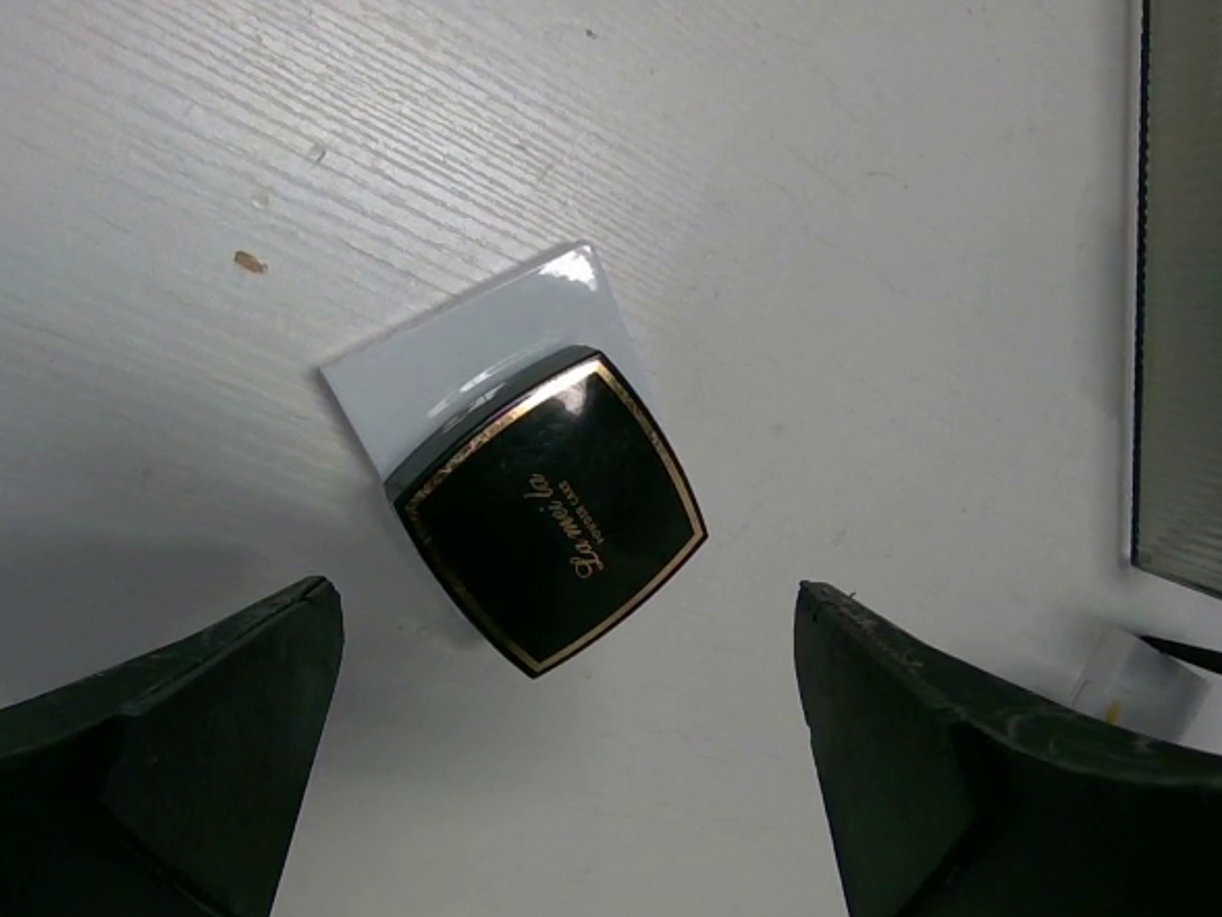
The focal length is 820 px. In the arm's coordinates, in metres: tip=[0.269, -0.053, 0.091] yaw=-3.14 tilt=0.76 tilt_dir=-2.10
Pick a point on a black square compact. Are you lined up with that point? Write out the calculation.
Black square compact: pixel (551, 514)
Going straight down, the gripper lands at: (481, 531)
Gap right in the image ≈ 0.018 m
Gap up in the image ≈ 0.003 m
Image right, in the arm's axes = (cos(yaw), sin(yaw)) = (cos(-3.14), sin(-3.14)) = (-1.000, -0.002)
Image up, in the arm's axes = (-sin(yaw), cos(yaw)) = (0.002, -1.000)
Move = gap right × image right + gap up × image up = 0.018 × (-1.000, -0.002) + 0.003 × (0.002, -1.000) = (-0.018, -0.003) m
Goal = tip + move = (0.269, -0.053) + (-0.018, -0.003) = (0.251, -0.056) m
Length of the move = √((-0.018)² + (-0.003)²) = 0.018 m
Lined up (within 0.02 m)? 0.018 < 0.02, so yes
